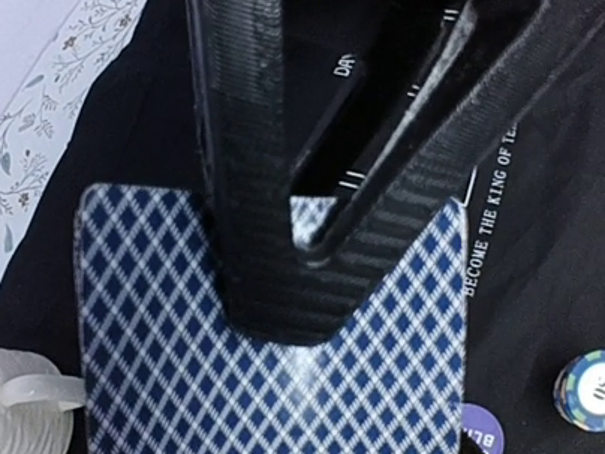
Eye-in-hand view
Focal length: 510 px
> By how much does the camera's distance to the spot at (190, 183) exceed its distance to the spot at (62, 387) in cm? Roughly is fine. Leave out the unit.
8
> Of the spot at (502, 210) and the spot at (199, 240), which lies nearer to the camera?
spot at (199, 240)
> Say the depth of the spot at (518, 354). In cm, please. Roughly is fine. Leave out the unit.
27
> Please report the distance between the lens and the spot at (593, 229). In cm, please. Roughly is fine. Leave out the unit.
28
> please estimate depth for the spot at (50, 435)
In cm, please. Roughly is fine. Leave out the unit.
31
